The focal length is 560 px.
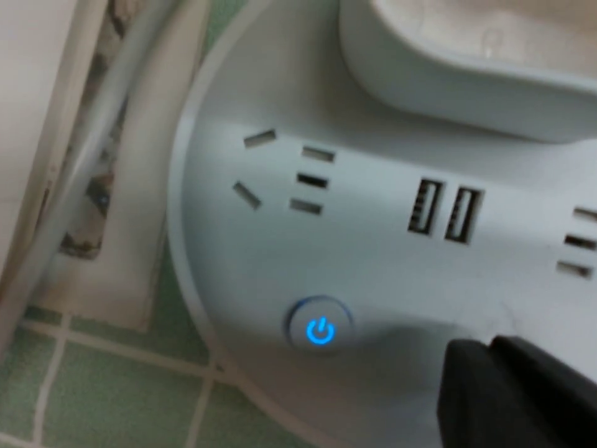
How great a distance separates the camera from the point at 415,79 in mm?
92

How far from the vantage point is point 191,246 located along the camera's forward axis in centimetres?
13.8

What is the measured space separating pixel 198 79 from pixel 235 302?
5.4 centimetres

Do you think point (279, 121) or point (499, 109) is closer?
point (499, 109)

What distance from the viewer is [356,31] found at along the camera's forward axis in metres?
0.096

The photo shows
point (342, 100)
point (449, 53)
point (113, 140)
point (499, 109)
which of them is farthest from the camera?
point (113, 140)

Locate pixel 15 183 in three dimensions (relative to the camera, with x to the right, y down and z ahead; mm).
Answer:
(-66, -9, 129)

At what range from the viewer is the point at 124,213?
16.0 centimetres

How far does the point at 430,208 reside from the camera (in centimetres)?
13.2

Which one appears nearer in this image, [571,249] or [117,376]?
[571,249]

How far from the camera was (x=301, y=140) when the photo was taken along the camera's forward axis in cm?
13.1

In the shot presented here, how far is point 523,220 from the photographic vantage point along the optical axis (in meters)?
0.131

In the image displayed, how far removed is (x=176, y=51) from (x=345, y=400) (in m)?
0.102

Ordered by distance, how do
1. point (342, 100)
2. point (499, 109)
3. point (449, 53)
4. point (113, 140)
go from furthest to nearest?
point (113, 140) → point (342, 100) → point (499, 109) → point (449, 53)

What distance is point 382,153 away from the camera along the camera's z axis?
131mm

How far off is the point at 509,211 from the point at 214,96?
2.88 inches

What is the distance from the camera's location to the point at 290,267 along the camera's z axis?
135mm

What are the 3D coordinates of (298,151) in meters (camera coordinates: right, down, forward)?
(0.000, -0.017, 0.132)

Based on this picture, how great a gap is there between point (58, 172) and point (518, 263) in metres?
0.111

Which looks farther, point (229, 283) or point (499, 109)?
point (229, 283)

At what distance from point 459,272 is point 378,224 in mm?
22

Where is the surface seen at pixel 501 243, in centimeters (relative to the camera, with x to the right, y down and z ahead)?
(4.7, 0.5, 13.2)

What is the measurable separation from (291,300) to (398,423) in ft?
0.133
